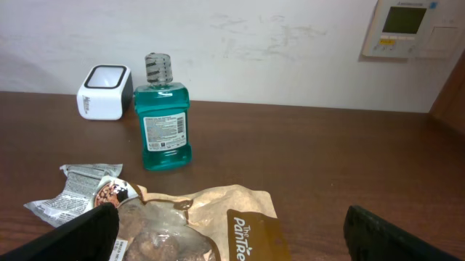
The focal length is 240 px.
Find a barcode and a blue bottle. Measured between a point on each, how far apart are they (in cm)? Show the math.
Barcode: at (182, 118), depth ≈ 34.6 cm
Blue bottle: at (162, 102), depth ≈ 31.9 cm
Difference across the image ≈ 2.9 cm
Depth difference = 34.6 − 31.9 = 2.7 cm
Total distance = √(difference across the image² + depth difference²) = √(2.9² + 2.7²) = 4.0 cm
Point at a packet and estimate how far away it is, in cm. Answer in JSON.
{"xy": [215, 224], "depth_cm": 24.9}
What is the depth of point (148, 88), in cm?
32.2
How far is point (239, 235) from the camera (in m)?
0.24
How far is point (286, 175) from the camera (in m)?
0.38
